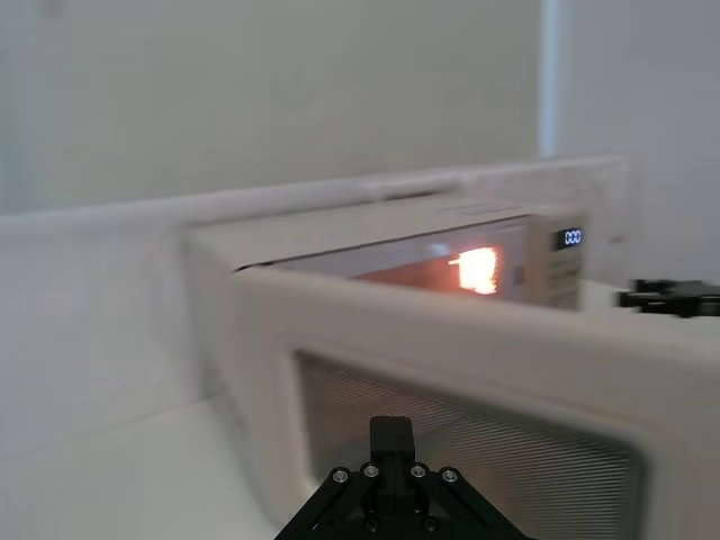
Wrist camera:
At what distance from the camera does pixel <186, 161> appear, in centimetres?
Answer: About 67 cm
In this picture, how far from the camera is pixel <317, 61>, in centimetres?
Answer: About 75 cm
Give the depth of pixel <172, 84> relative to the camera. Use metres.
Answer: About 0.64 m
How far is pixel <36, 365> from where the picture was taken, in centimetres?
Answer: About 52 cm
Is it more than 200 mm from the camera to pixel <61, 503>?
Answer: Yes
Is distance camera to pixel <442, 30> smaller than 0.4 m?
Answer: No
